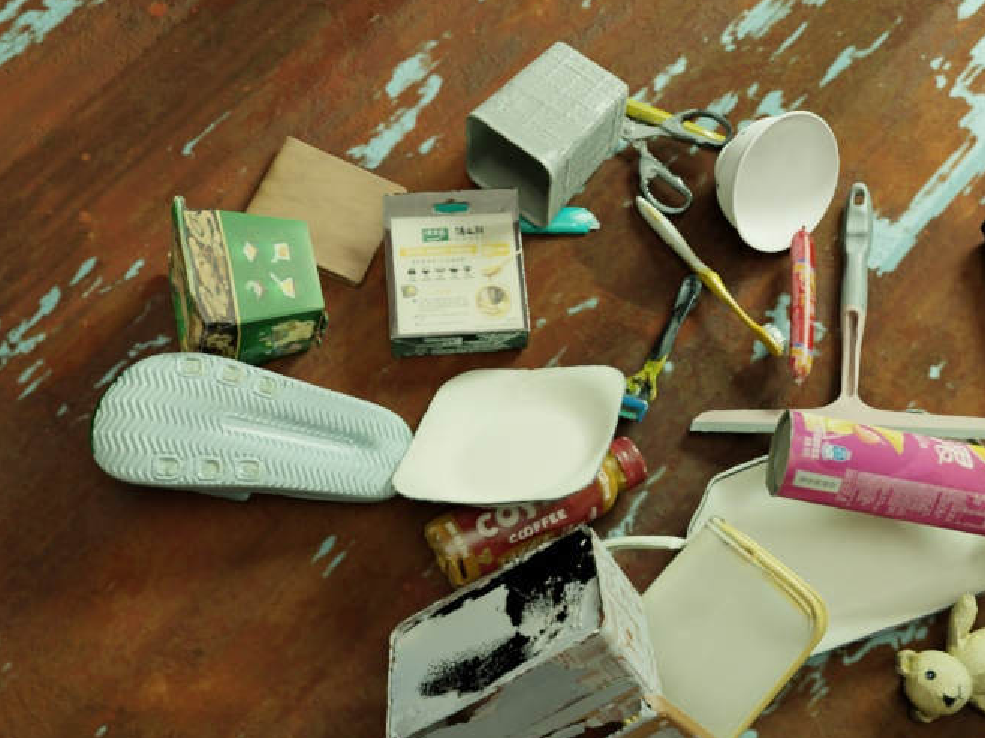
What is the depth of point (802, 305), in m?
1.118
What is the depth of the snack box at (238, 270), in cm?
108.3
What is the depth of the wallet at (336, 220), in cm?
115.3
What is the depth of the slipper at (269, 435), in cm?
105.7
